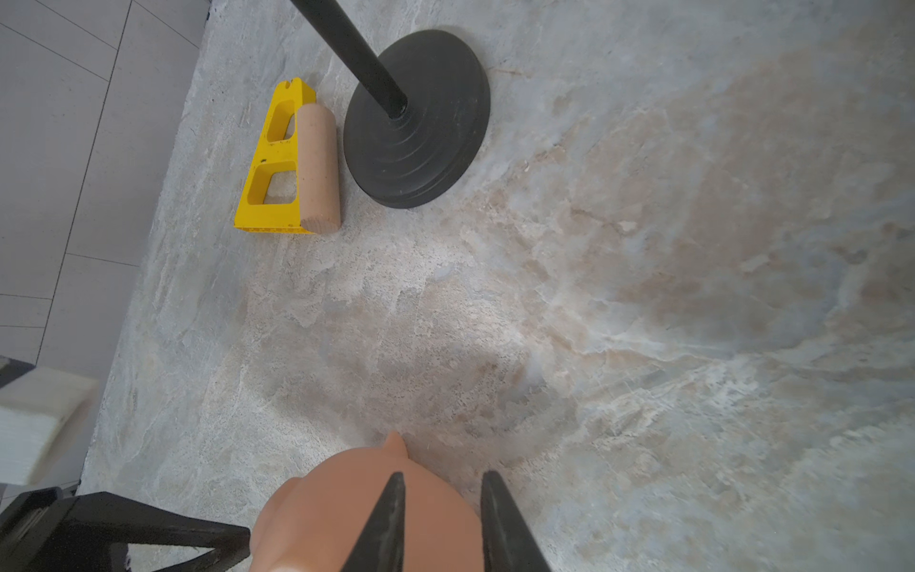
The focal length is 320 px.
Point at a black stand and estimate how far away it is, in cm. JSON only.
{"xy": [417, 114], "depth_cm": 22.3}
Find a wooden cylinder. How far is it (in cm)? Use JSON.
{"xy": [316, 126], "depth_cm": 25.8}
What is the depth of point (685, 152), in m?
0.17
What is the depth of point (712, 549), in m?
0.15
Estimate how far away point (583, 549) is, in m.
0.17
